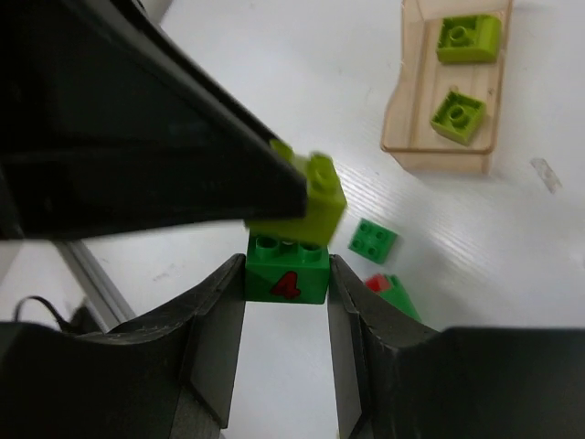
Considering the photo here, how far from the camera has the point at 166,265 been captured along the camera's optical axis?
0.455m

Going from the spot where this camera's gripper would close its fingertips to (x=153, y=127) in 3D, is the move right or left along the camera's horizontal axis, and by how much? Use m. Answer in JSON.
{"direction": "left", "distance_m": 0.037}

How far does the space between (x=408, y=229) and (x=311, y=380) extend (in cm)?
17.1

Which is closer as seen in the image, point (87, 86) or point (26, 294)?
point (87, 86)

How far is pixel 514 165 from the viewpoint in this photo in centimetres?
29.3

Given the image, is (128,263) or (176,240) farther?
(128,263)

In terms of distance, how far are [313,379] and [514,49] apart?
34.8 centimetres

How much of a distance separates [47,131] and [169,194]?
36 mm

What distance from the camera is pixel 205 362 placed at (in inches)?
3.32

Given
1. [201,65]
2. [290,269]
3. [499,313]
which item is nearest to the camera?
[290,269]

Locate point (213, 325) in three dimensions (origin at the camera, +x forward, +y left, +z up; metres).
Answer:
(0.092, 0.022, -0.028)

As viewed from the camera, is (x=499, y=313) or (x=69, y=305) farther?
(x=69, y=305)

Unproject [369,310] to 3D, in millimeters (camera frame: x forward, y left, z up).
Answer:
(87, -17, -23)

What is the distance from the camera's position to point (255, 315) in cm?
38.3

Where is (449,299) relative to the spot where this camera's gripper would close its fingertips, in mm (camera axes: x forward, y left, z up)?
(150, -130, -50)

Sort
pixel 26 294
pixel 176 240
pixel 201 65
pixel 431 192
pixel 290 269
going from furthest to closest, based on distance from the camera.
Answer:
pixel 26 294 → pixel 201 65 → pixel 176 240 → pixel 431 192 → pixel 290 269

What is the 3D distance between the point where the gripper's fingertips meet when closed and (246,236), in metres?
0.261

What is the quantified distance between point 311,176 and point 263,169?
0.91 inches

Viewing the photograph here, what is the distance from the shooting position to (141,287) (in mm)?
471

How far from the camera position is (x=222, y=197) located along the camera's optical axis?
4.46 inches

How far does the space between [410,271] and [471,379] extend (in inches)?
11.81

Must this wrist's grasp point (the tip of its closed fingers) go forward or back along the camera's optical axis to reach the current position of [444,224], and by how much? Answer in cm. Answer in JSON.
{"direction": "forward", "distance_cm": 16.1}

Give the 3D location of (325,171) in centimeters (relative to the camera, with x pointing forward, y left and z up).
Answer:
(13.3, -0.9, 1.7)

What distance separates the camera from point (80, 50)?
0.296 feet

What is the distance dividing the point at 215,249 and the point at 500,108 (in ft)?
1.062

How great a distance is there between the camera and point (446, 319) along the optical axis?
29.8 centimetres

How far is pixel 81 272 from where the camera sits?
0.527 m
